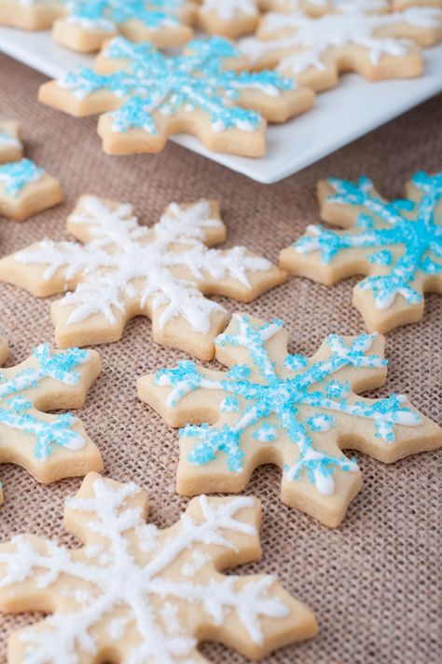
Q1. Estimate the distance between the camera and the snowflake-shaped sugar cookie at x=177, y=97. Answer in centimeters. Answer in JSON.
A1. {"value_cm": 44.7}

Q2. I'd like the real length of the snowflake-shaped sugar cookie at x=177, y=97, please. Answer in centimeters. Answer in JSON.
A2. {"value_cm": 8.8}

